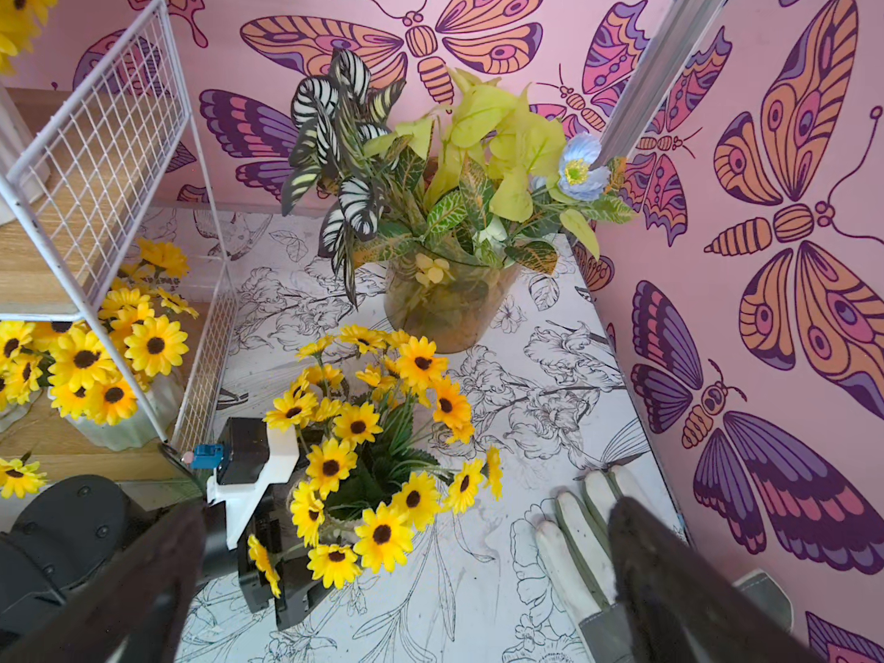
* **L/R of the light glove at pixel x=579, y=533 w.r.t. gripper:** Right.
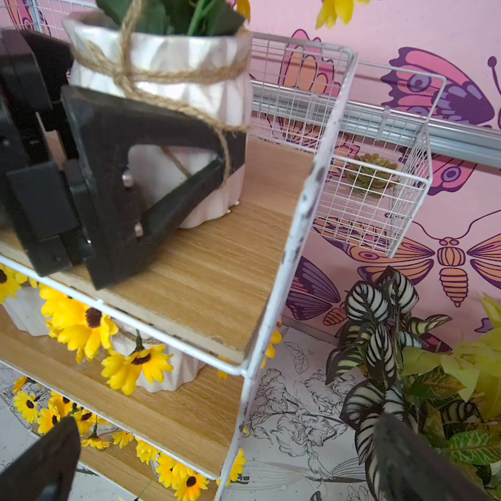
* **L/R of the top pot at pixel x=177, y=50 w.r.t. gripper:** Left.
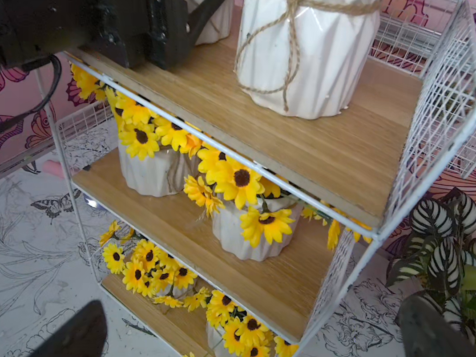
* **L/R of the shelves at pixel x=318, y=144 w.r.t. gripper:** Right.
